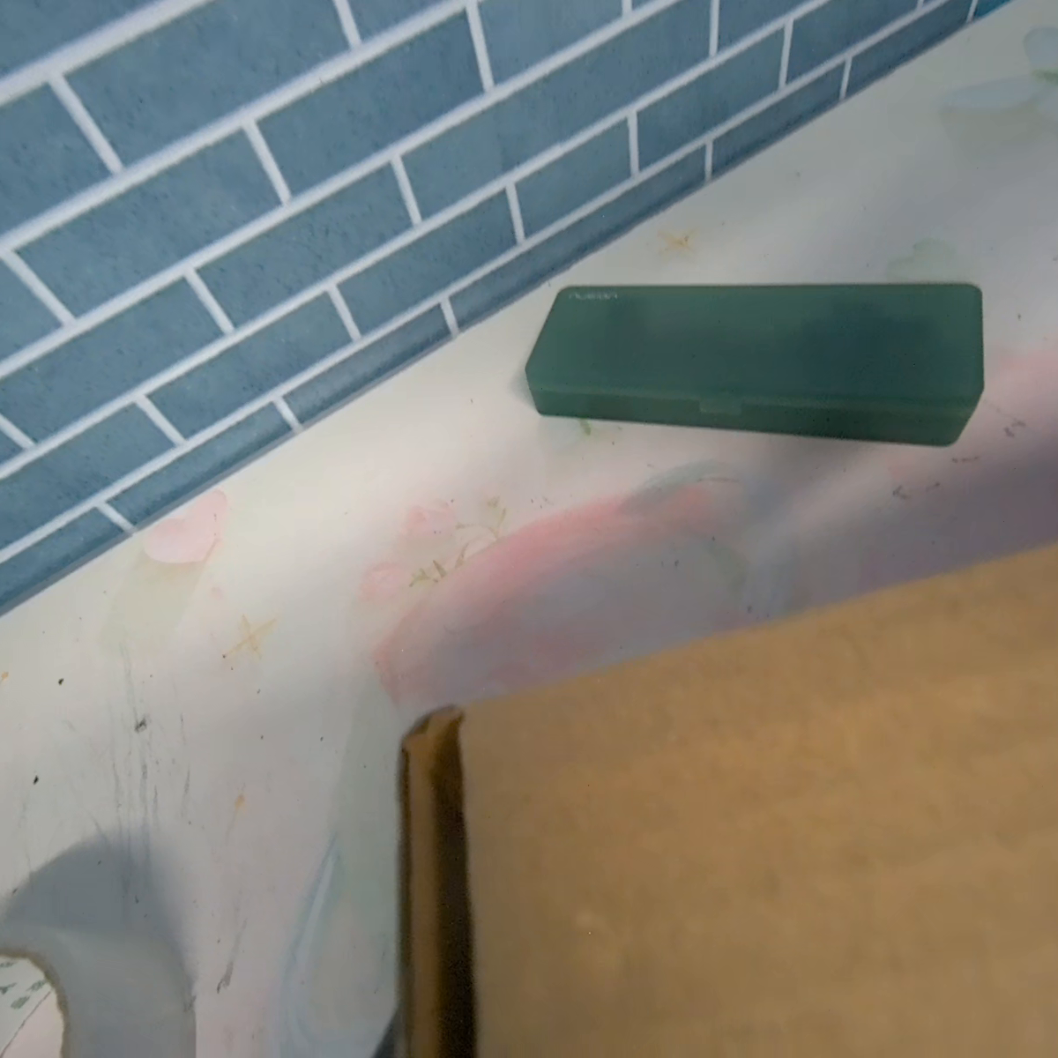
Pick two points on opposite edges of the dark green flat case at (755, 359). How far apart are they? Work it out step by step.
Real span ~ 7.4 cm
Edges: (755, 285), (755, 432)
Apparent span = 432 - 285 = 147 px
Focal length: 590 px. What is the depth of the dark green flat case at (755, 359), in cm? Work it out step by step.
Distance from the camera = focal length * real span / apparent span = 590 * 7.4 / 147 = 29.7 cm
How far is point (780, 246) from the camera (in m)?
0.348
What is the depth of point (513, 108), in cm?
34.4
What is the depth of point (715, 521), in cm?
26.2
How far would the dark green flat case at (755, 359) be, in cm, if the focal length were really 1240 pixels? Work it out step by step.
Distance from the camera = focal length * real span / apparent span = 1240 * 7.4 / 147 = 62.4 cm
